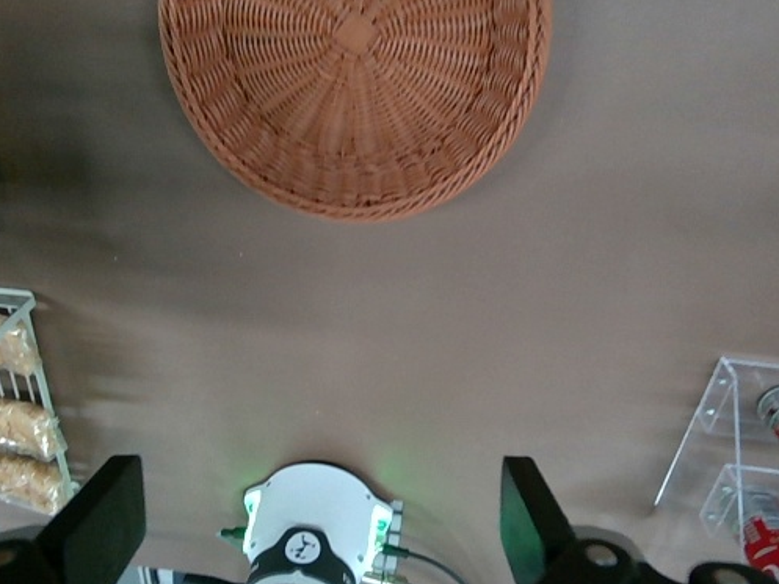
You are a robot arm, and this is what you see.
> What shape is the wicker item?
Round
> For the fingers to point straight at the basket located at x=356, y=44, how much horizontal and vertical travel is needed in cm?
Correction is 0.1 centimetres to the right and 17.9 centimetres up.
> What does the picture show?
A robot's wrist view of a grey-brown surface with a woven basket at the top, a white device with green lights at the bottom, wrapped food in a white rack on the left and a clear stand holding cans or bottles on the right.
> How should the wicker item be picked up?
Grip it gently by its woven rim and keep it level while lifting.
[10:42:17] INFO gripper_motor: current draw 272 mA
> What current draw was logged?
272 mA
